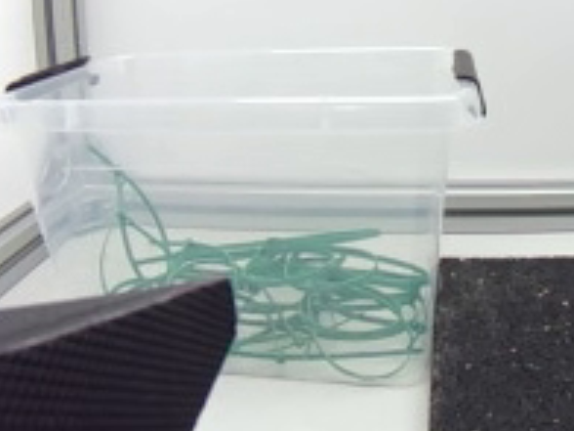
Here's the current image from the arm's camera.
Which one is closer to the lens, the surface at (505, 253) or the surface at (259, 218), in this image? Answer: The surface at (259, 218)
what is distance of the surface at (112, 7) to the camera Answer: Approximately 25 inches
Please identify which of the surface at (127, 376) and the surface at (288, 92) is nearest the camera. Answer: The surface at (127, 376)
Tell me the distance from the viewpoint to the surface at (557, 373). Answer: Approximately 14 inches
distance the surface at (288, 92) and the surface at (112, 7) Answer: Approximately 10 inches
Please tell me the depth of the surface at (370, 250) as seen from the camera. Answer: Approximately 14 inches
